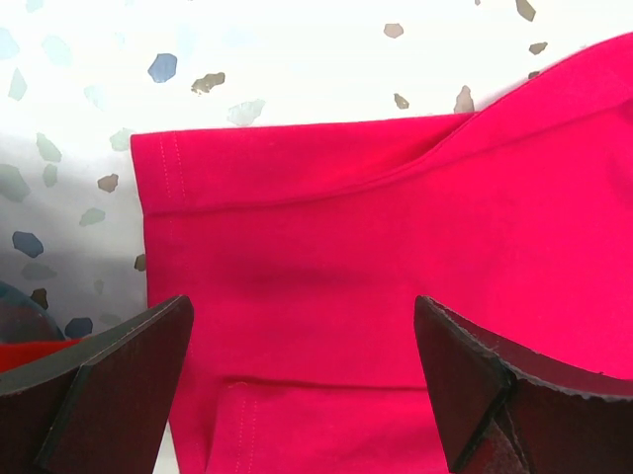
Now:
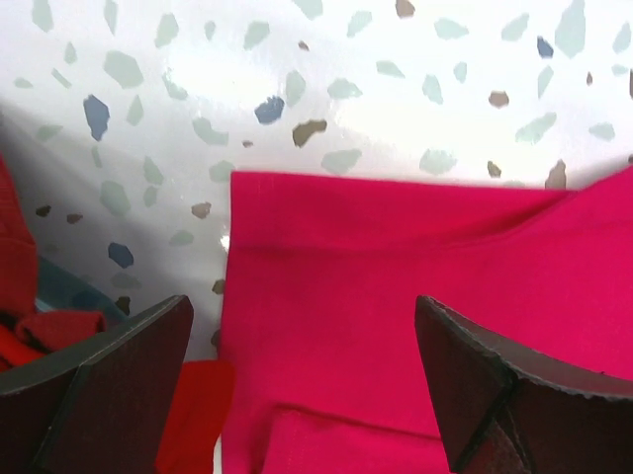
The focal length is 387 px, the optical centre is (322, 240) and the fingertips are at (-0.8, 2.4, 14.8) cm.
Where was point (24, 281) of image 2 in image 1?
out of view
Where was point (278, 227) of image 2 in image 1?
[191, 188]
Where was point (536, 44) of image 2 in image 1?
out of view
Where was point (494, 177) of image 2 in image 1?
[402, 108]
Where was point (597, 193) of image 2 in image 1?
[502, 109]
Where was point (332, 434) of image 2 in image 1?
[285, 400]
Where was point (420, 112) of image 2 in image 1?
[321, 50]
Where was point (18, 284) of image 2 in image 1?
out of view
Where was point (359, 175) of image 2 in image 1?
[267, 123]
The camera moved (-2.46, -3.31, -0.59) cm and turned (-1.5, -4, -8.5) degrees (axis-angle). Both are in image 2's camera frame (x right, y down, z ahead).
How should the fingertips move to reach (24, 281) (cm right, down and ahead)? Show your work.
Match in image 1: out of view, so can't triangulate
Depth ≈ 13.4 cm
Right of the camera ≈ -10.5 cm
Down from the camera ≈ 1.5 cm
From the fingertips = (right, down, depth) - fingertips = (-10.5, 1.5, 13.4) - (-0.8, 2.4, 14.8) = (-9.7, -0.9, -1.4) cm
Between the fingers? no
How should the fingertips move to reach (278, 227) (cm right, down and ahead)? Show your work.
Match in image 1: (191, 188)
Lens distortion: small
With the camera's turn undone = (191, 188) rotated by (1.5, 4, 8.5) degrees = (230, 162)
Shift in y = 162 - 227 = -65 px
Pixels from centre = 162 - 240 = -78 px
Depth = (focal length * move down - pixels from centre * move ahead) / shift = (387 * (-3.31) - (-78) * (-0.59)) / (-65) = (-1280.97 - 46.02) / (-65) = -1326.99 / (-65) = 20.4 cm
Right of the camera = (x - centre x) * depth / focal length = (278 - 322) * 20.4 / 387 = -2.3 cm
Down from the camera = (y - centre y) * depth / focal length = (227 - 240) * 20.4 / 387 = -0.7 cm
From the fingertips = (right, down, depth) - fingertips = (-2.3, -0.7, 20.4) - (-0.8, 2.4, 14.8) = (-1.5, -3.1, 5.6) cm
Between the fingers? no
